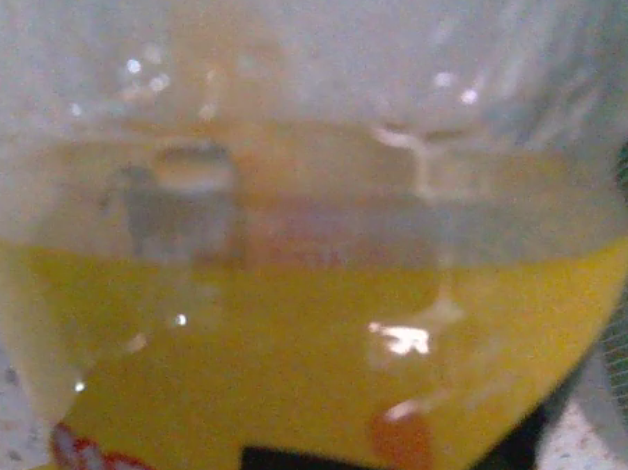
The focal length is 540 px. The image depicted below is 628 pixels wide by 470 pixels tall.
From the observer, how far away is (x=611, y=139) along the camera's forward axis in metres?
0.17

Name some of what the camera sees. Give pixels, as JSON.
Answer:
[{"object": "orange bottle", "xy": [294, 395]}]

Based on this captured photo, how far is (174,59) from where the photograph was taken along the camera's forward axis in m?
0.12

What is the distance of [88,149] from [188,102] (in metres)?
0.03

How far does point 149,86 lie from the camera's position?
0.409 feet

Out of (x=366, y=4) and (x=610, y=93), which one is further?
(x=610, y=93)

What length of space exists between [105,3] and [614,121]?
14.2 centimetres

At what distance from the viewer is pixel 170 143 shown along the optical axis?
0.13 metres

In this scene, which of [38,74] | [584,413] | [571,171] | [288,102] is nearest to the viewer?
[38,74]

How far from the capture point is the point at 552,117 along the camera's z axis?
0.17m

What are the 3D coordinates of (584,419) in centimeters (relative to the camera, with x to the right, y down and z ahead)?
(9.0, 6.2, 18.4)

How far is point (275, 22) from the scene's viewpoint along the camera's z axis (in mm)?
133

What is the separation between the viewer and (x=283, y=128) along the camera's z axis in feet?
0.45

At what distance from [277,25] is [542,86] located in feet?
0.26

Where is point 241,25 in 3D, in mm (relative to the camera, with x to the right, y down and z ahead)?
(-17, -49, 130)

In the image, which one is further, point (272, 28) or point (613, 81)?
point (613, 81)

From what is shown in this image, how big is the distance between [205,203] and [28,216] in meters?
0.04

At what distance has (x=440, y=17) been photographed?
14.8cm
